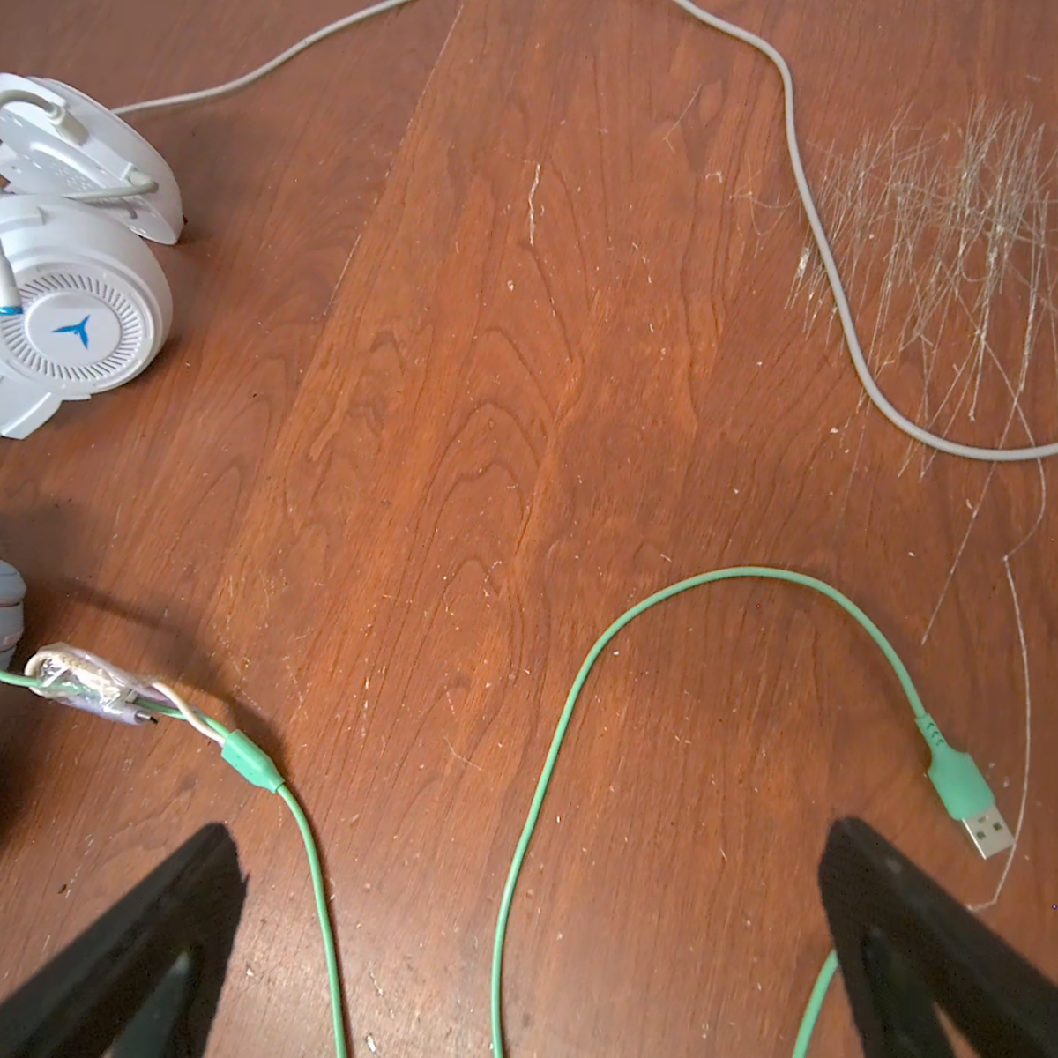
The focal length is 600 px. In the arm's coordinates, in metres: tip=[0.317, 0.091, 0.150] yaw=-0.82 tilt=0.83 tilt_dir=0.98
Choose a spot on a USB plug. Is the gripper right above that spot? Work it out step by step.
USB plug: pixel (967, 796)
Going straight down, the gripper lands at: (613, 784)
Offset right in the image ≈ 0.118 m
Offset up in the image ≈ -0.002 m
Image right, in the arm's axes = (cos(yaw), sin(yaw)) = (cos(-0.82), sin(-0.82)) = (0.682, -0.731)
Image up, in the arm's axes = (-sin(yaw), cos(yaw)) = (0.731, 0.682)
Move = offset right * image right + offset up * image up = 0.118 * (0.682, -0.731) + (-0.002) * (0.731, 0.682) = (0.079, -0.088) m
Target = tip + move = (0.317, 0.091) + (0.079, -0.088) = (0.396, 0.003) m
Length of the move = sqrt(0.079^2 + (-0.088)^2) = 0.118 m
Lined up (within 0.02 m)? 0.118 >= 0.02, so no
